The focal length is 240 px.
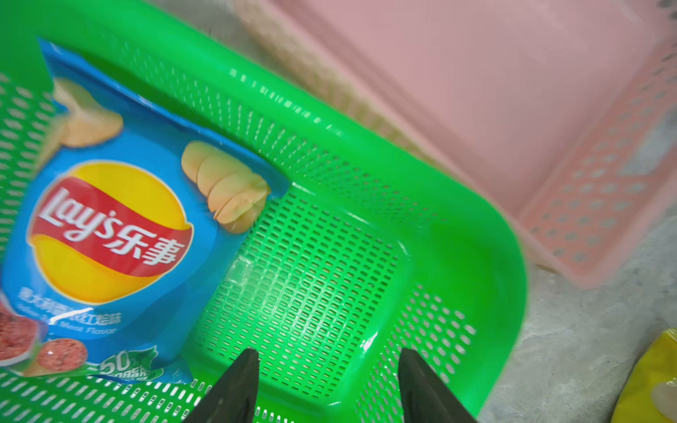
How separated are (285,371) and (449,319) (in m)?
0.165

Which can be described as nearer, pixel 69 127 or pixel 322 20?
pixel 69 127

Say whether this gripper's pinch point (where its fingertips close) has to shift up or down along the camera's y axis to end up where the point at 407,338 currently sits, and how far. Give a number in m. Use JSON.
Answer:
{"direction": "down", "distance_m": 0.046}

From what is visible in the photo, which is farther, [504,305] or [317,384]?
[317,384]

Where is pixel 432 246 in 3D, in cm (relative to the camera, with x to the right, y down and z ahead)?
(8.8, 2.0, 20.2)

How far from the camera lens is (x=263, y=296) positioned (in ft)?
0.757

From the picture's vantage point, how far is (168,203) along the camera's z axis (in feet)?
0.483

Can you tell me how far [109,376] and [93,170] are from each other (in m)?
0.143

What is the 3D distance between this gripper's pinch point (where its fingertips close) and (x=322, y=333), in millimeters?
151

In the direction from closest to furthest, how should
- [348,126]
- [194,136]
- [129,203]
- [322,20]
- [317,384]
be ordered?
[348,126] → [129,203] → [194,136] → [322,20] → [317,384]

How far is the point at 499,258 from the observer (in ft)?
0.471

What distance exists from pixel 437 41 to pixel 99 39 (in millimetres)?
251

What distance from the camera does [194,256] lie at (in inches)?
6.40

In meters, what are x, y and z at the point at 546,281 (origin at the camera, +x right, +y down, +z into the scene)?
(0.226, 0.057, 0.246)

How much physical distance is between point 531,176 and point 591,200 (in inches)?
2.02

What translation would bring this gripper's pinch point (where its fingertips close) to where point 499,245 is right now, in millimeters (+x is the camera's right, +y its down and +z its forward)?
(100, -37, 45)

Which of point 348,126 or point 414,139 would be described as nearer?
point 348,126

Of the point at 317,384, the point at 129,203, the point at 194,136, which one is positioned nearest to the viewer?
the point at 129,203

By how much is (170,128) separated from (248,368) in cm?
15.4

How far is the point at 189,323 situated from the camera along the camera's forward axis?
194mm

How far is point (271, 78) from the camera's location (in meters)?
0.113

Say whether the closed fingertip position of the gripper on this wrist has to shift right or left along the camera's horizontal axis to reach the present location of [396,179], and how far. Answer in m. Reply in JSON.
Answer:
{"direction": "right", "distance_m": 0.038}

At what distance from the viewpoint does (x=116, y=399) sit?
0.186 meters

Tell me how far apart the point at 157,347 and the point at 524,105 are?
376 mm

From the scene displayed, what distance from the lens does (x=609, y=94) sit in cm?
23.1

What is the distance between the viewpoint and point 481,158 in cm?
23.1

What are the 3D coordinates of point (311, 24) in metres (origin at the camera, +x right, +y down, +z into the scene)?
(-0.016, -0.167, 0.215)
